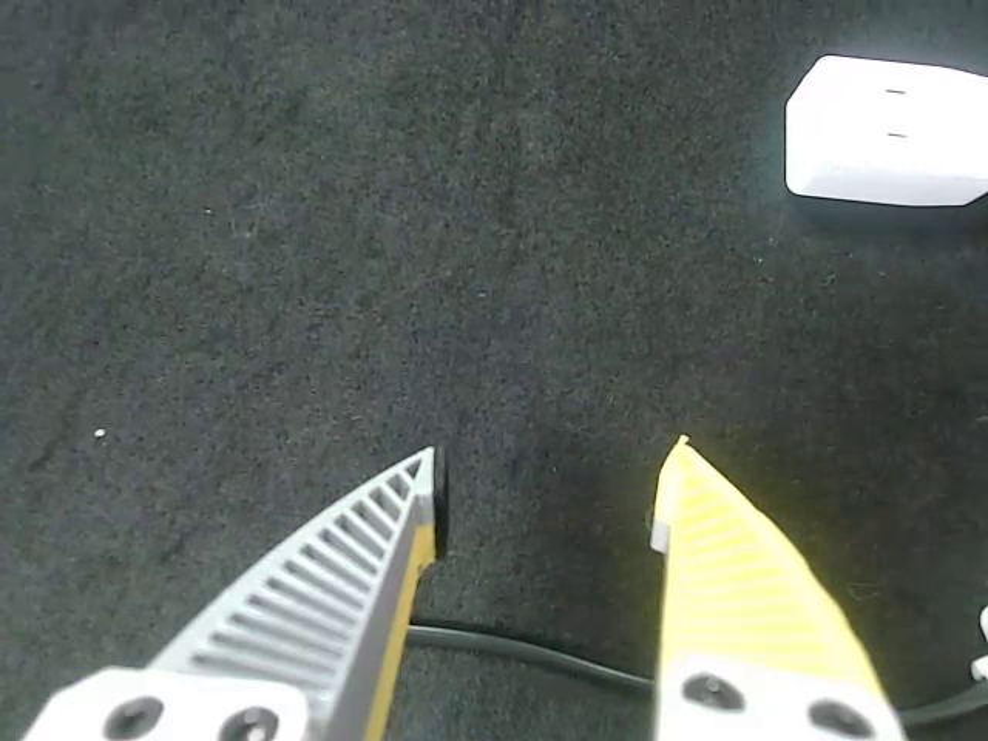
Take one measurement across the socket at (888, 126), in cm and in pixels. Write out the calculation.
Actual size ≈ 3.4 cm
Opposite edges: (881, 205), (894, 62)
Apparent size = √((894 − 881)² + (205 − 62)²) = 144 px
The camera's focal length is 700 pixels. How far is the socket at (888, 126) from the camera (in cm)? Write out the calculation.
Distance from the camera = focal length × actual size / apparent size = 700 × 3.4 / 144 = 16.5 cm
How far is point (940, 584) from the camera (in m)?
0.16
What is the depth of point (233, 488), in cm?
17.1
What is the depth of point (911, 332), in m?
0.18
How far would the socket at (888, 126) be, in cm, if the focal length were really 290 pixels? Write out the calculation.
Distance from the camera = focal length × actual size / apparent size = 290 × 3.4 / 144 = 6.8 cm
